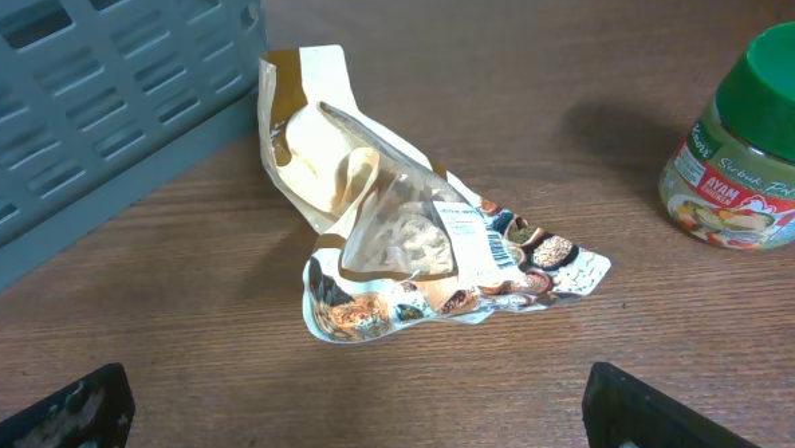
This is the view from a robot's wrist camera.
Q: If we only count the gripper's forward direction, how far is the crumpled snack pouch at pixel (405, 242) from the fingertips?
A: 8.7cm.
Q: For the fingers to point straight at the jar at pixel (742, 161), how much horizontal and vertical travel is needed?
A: 16.1cm right, 2.0cm up.
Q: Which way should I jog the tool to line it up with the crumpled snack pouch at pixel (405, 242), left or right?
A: Right.
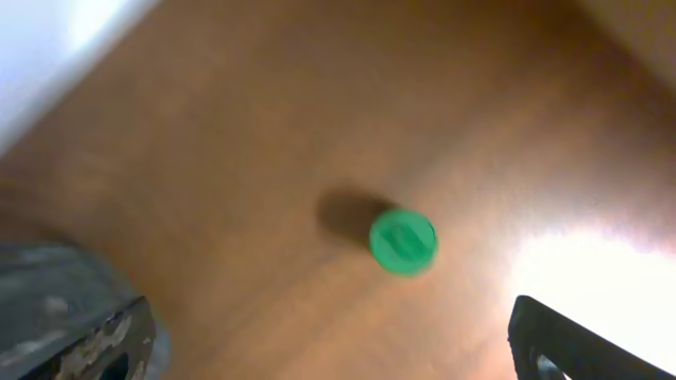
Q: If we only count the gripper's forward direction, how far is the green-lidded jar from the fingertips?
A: 22.1cm.
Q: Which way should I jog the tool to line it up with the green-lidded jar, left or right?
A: Right.
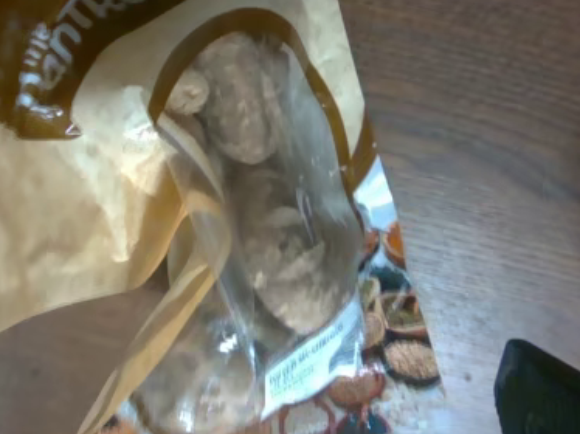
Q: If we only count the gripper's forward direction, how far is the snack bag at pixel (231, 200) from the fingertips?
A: 4.8cm.
